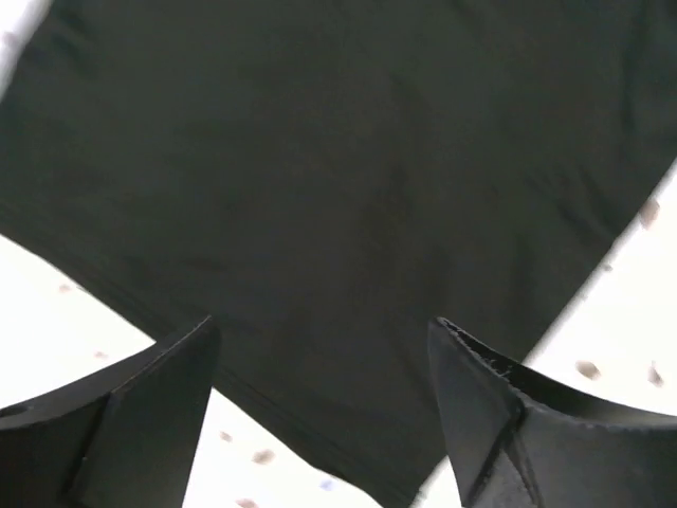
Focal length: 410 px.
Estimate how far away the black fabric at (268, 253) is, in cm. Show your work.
True span ≈ 42.4 cm
Edges: (36, 253), (604, 253)
Span in pixels = 604 − 36 = 568 px
Depth = focal length × true span ÷ span in pixels = 410 × 42.4 ÷ 568 = 30.6 cm
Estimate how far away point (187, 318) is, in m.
0.31
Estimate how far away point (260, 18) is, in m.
0.28
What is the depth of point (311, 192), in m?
0.30
